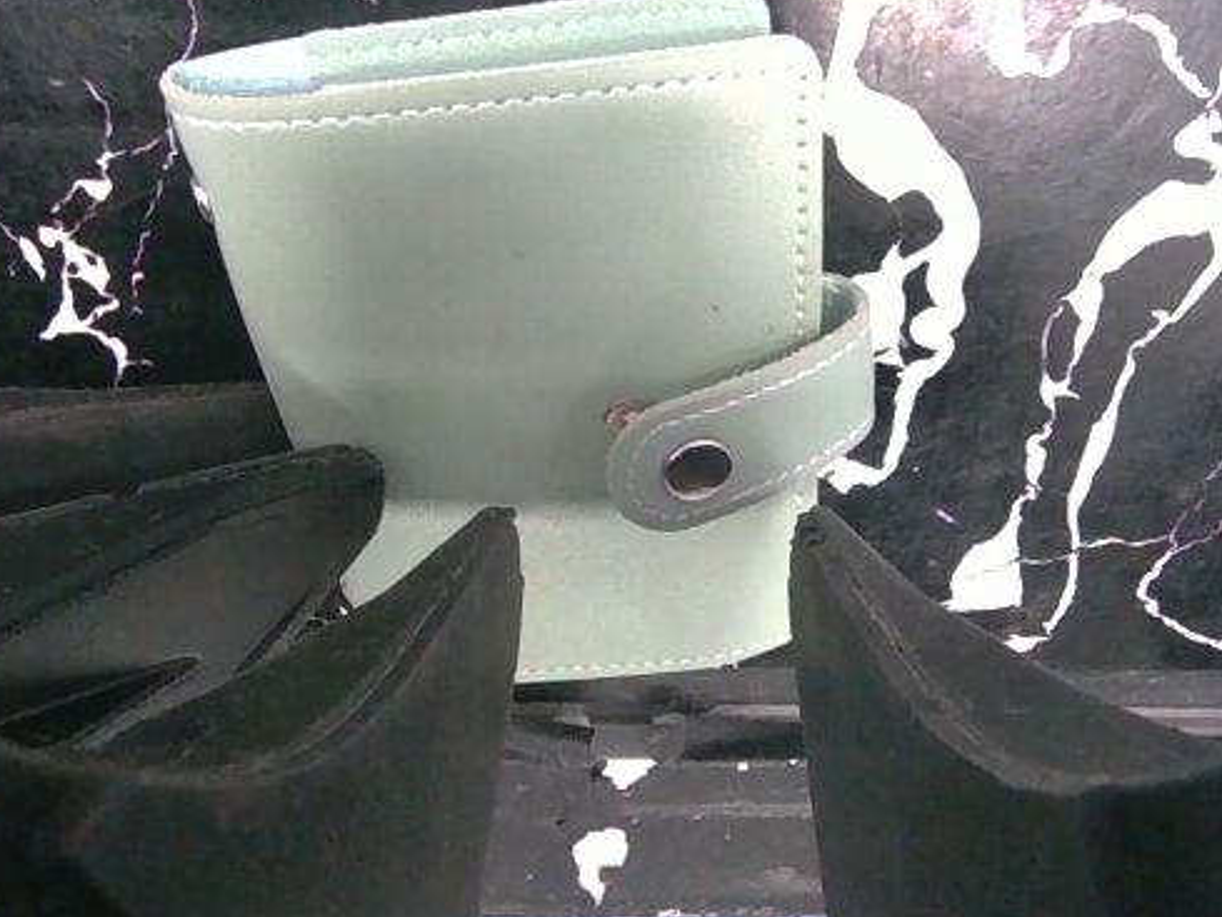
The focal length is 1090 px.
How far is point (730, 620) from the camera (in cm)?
17.6
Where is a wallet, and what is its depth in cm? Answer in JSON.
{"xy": [513, 181], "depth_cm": 13.1}
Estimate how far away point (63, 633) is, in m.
0.11
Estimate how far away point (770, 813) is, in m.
0.24
